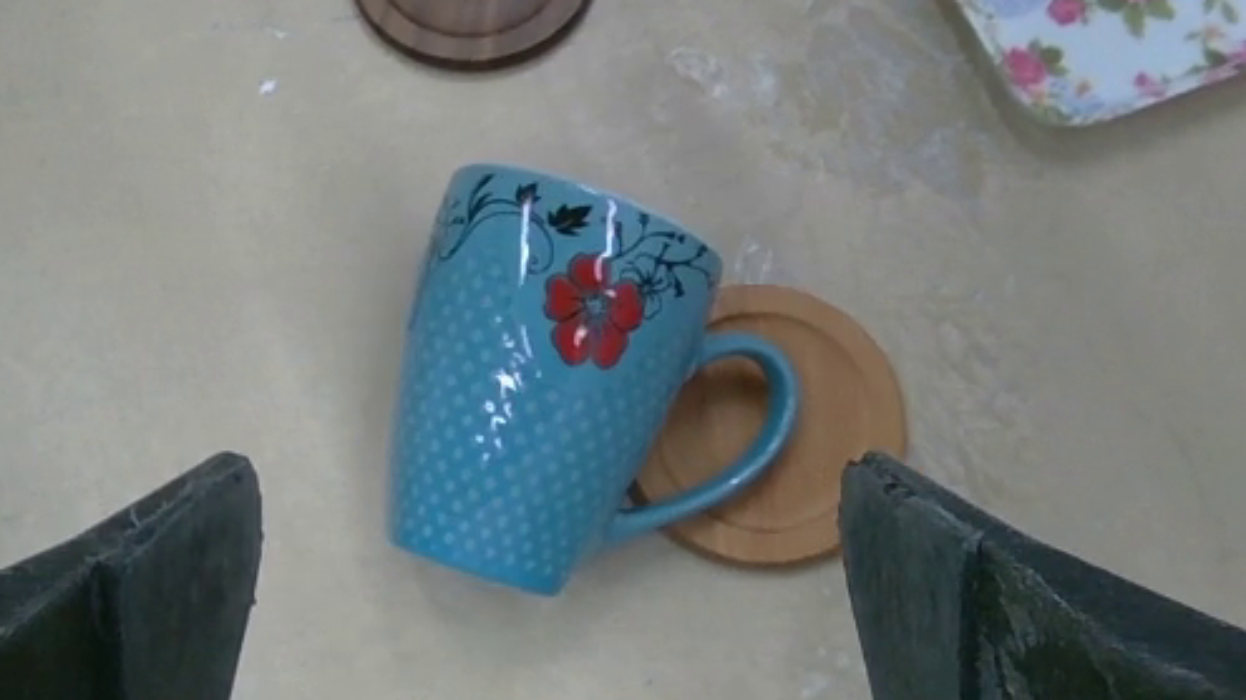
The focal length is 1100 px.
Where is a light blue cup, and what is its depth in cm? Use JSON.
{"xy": [560, 343], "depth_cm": 27.6}
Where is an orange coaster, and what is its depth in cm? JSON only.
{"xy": [774, 527], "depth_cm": 33.3}
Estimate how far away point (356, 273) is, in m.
0.363
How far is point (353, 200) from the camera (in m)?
0.370
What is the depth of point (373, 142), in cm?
37.6
